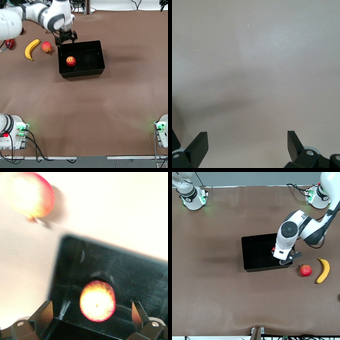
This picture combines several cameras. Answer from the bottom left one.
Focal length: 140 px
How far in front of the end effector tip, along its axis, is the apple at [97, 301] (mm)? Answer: 85 millimetres
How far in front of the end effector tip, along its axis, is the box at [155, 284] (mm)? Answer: 137 millimetres
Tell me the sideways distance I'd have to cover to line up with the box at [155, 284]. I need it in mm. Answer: 133 millimetres right
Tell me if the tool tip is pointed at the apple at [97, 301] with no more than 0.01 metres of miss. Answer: No
